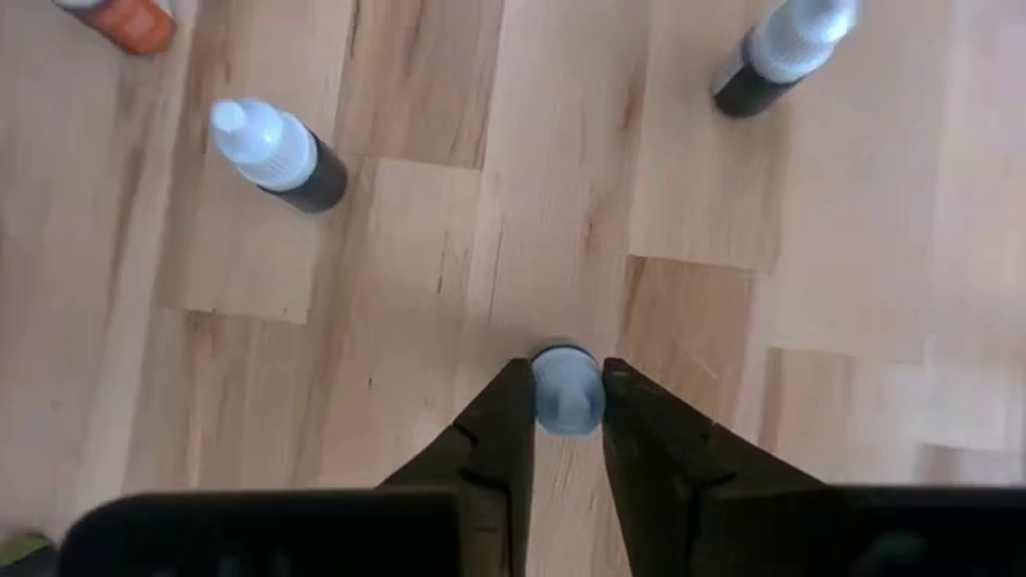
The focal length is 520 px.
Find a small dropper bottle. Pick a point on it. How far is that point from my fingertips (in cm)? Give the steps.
Where the fingertips would meet: at (570, 378), depth ≈ 10.9 cm
Small dropper bottle: at (282, 159), depth ≈ 11.2 cm
Ahead = object depth - fingertip depth = 11.2 - 10.9 = 0.3 cm
Right of the fingertips ≈ -6.2 cm
Down from the fingertips ≈ -4.7 cm
Distance = sqrt(ahead^2 + right^2 + down^2) = sqrt(0.3^2 + (-6.2)^2 + (-4.7)^2) = 7.8 cm
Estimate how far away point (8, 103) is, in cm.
14.6
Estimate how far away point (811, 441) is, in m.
0.147
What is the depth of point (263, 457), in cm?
14.3
